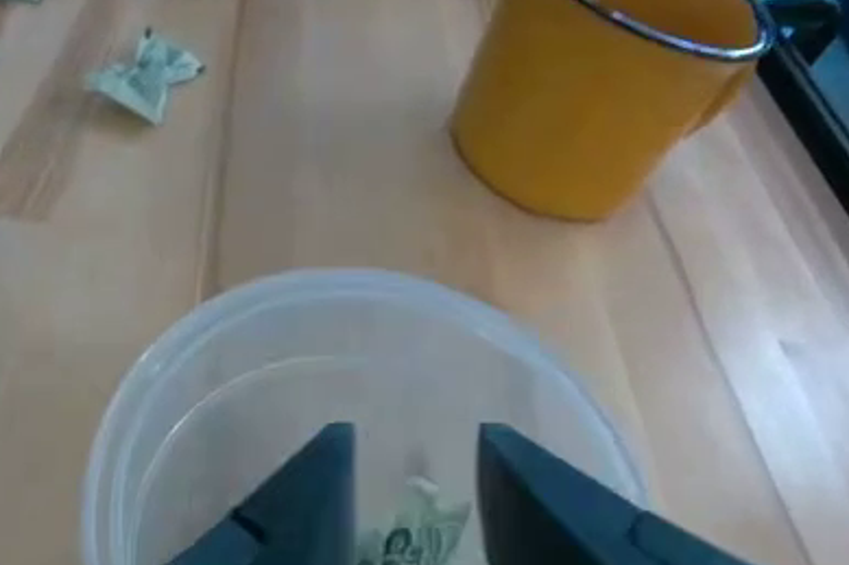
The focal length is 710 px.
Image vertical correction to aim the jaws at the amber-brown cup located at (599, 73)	Up
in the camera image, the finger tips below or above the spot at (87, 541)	Above
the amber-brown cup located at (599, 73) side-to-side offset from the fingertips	Right 7.7 cm
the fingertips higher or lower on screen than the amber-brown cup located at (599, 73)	Lower
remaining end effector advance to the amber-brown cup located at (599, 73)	18.8 cm
